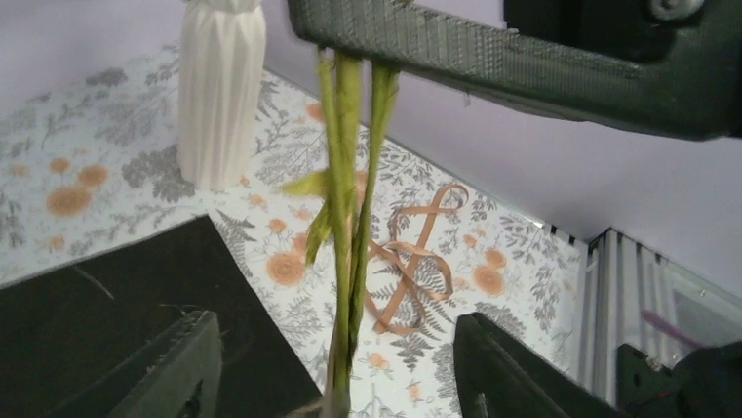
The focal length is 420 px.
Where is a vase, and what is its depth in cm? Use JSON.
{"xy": [223, 22], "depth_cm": 36.0}
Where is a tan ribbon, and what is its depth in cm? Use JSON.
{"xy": [387, 251], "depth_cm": 50.6}
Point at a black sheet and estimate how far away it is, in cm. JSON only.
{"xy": [19, 345], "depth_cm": 33.7}
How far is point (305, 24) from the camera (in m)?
0.07
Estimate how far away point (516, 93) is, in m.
0.07
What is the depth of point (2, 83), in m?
0.48
